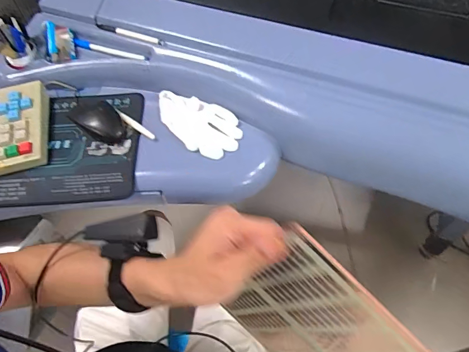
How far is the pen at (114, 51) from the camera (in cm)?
63.3
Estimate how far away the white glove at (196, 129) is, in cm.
59.3
